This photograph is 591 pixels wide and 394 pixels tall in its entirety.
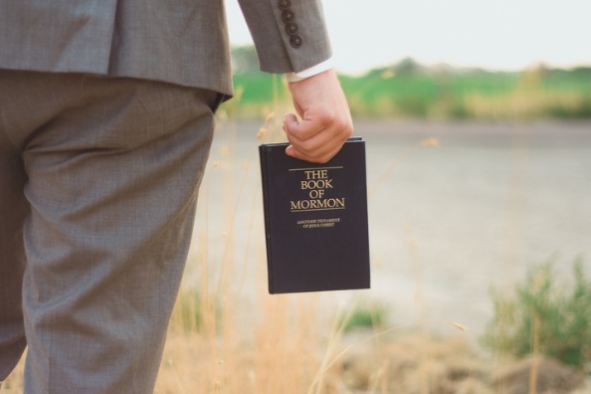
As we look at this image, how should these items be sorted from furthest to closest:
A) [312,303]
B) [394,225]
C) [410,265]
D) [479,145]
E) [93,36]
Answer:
[479,145] → [394,225] → [410,265] → [312,303] → [93,36]

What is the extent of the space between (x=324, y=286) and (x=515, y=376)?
134 centimetres

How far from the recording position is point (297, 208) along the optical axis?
4.08 ft

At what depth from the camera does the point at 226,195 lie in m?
2.02

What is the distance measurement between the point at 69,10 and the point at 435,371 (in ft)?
6.09

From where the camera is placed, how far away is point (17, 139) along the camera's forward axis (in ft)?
3.44

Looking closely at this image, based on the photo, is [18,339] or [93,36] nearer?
[93,36]

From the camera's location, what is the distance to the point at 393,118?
14.3 metres

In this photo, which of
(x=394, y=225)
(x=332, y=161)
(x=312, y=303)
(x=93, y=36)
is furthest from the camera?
(x=394, y=225)

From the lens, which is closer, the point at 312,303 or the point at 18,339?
the point at 18,339

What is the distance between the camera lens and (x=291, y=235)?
4.10 ft

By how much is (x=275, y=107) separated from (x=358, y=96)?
23 cm

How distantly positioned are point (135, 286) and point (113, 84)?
26 centimetres

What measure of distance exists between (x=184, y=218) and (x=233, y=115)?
0.95 meters

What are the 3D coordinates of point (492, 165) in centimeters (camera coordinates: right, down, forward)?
(205, -32, 865)

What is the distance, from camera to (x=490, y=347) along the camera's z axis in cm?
284

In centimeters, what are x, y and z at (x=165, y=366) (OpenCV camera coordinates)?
(-36, 47, 233)

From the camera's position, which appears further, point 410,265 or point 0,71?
point 410,265

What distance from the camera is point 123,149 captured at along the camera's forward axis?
1.05 m

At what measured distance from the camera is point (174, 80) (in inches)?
40.9

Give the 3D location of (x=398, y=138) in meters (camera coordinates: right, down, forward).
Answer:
(1.44, -0.82, 11.71)

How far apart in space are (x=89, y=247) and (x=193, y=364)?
1180mm

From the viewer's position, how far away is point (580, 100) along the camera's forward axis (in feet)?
42.5
